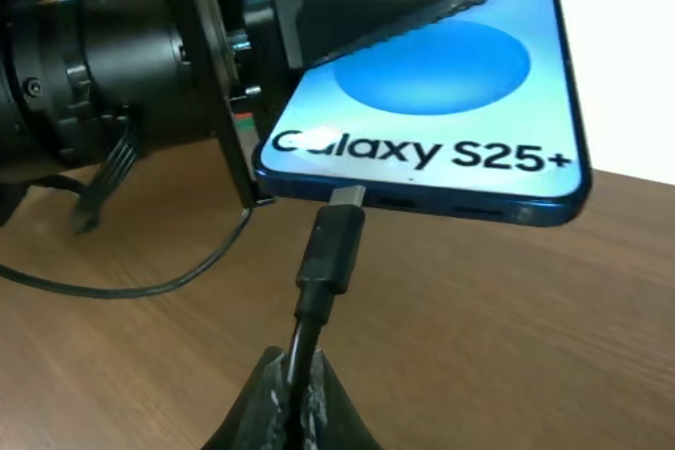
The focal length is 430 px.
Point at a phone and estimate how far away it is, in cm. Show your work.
Location: (433, 120)
Edge pixels: (291, 101), (576, 101)
Size in the image = 576 - 291 = 285 px
Real size ~ 7.3 cm
Distance from the camera = focal length * real size / size in the image = 430 * 7.3 / 285 = 11.0 cm
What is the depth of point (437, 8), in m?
0.138
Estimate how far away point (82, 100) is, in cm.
13.3
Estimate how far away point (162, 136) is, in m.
0.147
